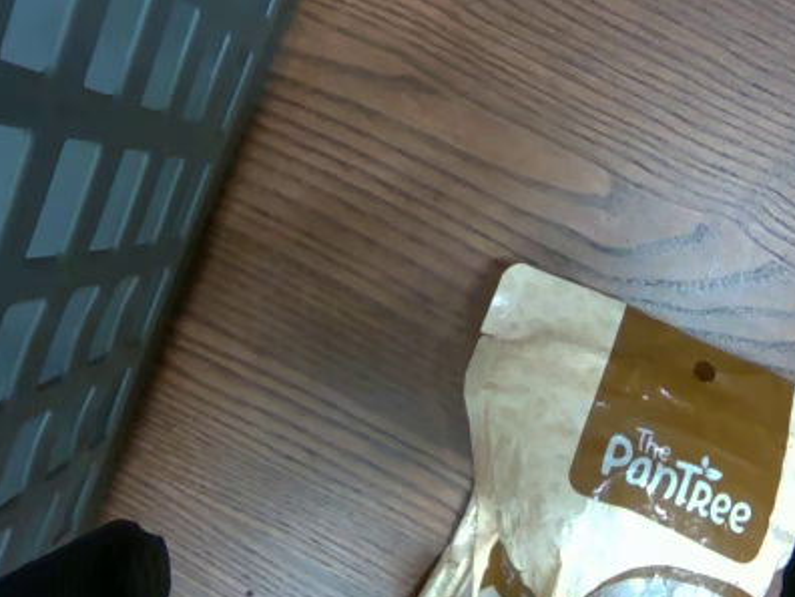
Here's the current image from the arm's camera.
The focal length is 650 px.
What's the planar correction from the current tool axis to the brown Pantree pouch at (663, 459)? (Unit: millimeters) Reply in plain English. The sideways and vertical offset from the gripper's axis to the brown Pantree pouch at (663, 459) is 64 millimeters to the right and 58 millimeters down.
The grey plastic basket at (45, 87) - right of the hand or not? No.
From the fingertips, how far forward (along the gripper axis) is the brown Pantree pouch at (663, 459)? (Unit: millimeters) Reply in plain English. For the fingertips to be even with the brown Pantree pouch at (663, 459), the arm must advance 99 millimeters.
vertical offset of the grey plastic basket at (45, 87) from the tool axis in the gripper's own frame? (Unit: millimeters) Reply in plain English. Measured in the wrist cam image, the grey plastic basket at (45, 87)'s vertical distance from the end effector's aim line is 60 millimeters up.
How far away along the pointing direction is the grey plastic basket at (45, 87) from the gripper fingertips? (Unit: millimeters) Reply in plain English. Depth-wise, along the approach, the grey plastic basket at (45, 87) lies in front of the fingers by 48 millimeters.
